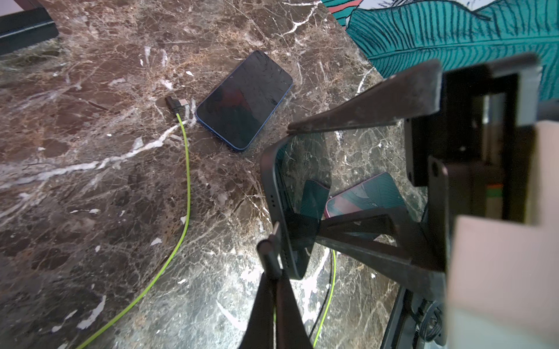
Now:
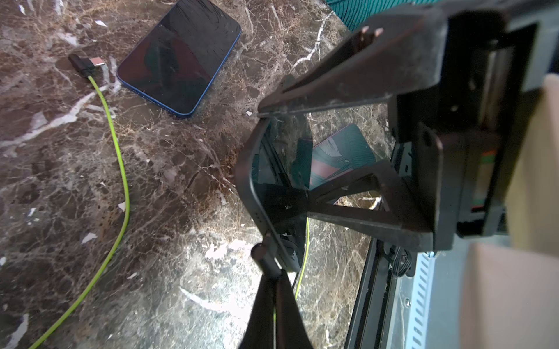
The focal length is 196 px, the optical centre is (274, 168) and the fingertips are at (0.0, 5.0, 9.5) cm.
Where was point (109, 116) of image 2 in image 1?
[186, 144]
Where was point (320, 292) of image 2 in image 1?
[341, 338]
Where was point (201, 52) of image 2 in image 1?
[258, 98]
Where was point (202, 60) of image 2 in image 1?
[258, 105]
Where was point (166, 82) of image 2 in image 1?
[229, 121]
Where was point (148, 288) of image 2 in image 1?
[192, 295]
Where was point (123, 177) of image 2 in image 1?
[188, 195]
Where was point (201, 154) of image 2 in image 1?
[248, 184]
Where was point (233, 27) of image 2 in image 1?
[286, 79]
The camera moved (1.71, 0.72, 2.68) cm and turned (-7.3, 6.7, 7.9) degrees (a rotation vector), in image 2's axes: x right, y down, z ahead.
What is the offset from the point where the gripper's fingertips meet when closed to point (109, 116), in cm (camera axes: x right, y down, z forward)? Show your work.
Match in image 1: (186, 144)
Lens distortion: small
Corrected for the turn = (186, 144) rotated by (7.3, -6.7, -7.9) degrees = (150, 131)
Disparity in x = 150 - 109 = 41 px
Pixels from centre = 150 - 274 = -124 px
Depth = (focal length * move right - pixels from centre * move ahead) / disparity = (196 * 1.71 - (-124) * 2.68) / 41 = (335.16 - (-332.32)) / 41 = 667.48 / 41 = 16.3 cm
Right of the camera: about -13.7 cm
Down from the camera: about -4.1 cm
Offset = (right, down, depth) - fingertips = (-13.7, -4.1, 16.3) - (0.0, 5.0, 9.5) = (-13.7, -9.1, 6.8) cm
Would the fingertips close on that exact spot? no
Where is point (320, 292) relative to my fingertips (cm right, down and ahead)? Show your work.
Match in image 1: (341, 338)
Lens distortion: small, but non-square pixels can throw off triangulation
Estimated depth: about 21.6 cm
Right of the camera: about 5.1 cm
Down from the camera: about 12.8 cm
Offset = (right, down, depth) - fingertips = (5.1, 12.8, 21.6) - (0.0, 5.0, 9.5) = (5.1, 7.8, 12.1) cm
Would the fingertips close on that exact spot? no
